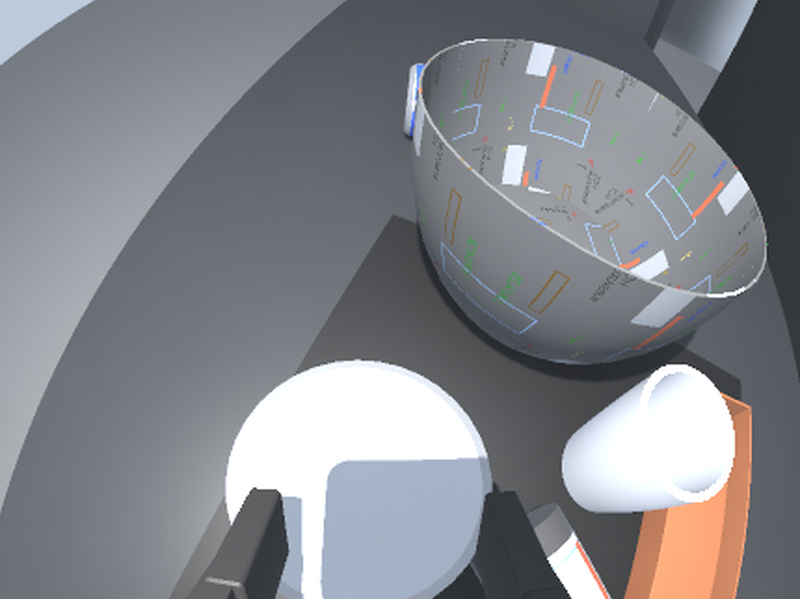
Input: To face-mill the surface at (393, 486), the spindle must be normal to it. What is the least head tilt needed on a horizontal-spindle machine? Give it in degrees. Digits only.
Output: 90
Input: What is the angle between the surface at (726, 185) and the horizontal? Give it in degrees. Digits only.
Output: 89
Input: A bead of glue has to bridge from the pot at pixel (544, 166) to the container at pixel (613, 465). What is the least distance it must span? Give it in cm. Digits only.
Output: 1.2
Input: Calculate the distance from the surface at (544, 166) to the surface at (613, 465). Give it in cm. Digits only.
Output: 24.3
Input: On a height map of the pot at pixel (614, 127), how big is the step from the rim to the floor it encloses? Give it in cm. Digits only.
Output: 11.7
